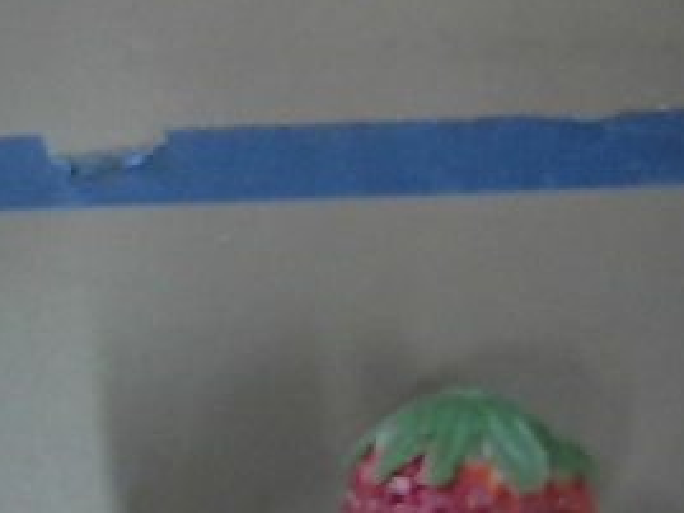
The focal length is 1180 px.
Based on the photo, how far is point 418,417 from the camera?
0.158m

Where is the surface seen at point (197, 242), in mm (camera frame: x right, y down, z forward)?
(-20, -2, 159)

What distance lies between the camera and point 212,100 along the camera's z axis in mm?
156

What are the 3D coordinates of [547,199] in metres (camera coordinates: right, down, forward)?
(0.027, -0.008, 0.160)

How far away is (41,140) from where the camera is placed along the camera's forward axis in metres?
0.156

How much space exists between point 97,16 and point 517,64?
5.5 cm

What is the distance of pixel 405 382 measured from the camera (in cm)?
16.2

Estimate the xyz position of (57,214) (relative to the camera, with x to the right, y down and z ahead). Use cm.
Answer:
(-3.8, -0.6, 15.7)

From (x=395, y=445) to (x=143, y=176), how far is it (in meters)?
0.049

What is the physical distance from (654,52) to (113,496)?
0.094m

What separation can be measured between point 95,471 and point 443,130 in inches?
2.63

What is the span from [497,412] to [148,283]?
0.049m

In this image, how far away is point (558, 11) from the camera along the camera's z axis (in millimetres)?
157

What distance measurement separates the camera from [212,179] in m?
0.158

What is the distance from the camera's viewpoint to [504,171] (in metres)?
0.159

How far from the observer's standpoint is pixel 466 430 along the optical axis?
0.153 m

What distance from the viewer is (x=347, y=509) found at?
159 millimetres

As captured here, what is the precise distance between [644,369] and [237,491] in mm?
58
